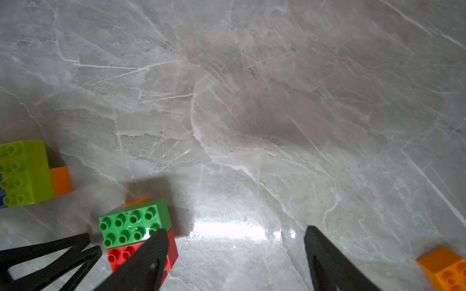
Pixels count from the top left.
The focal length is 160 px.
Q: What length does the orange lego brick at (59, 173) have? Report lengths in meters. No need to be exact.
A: Approx. 0.03 meters.
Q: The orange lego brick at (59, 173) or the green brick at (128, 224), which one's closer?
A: The green brick.
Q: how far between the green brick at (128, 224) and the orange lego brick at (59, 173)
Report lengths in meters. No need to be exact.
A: Approx. 0.12 meters.
